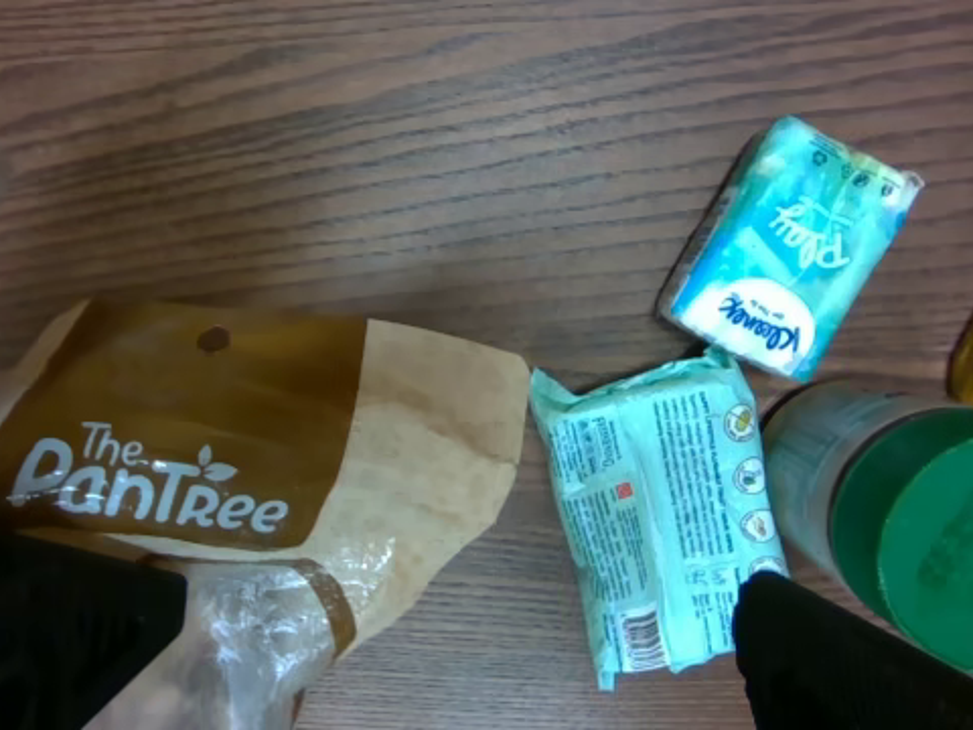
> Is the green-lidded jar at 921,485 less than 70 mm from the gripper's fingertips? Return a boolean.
false
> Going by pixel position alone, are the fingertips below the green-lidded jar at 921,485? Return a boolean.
true
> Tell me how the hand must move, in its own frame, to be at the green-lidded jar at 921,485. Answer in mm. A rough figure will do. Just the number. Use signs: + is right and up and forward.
(125, -25, 65)
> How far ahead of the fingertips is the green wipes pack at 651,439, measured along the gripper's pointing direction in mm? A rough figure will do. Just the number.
120
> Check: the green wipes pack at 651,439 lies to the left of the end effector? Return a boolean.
false
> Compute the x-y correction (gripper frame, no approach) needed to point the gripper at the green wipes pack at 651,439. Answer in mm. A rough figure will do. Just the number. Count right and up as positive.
(77, -45)
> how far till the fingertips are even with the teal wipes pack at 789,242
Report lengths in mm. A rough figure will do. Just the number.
138
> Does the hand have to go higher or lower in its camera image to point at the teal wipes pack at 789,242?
up
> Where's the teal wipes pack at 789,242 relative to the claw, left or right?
right
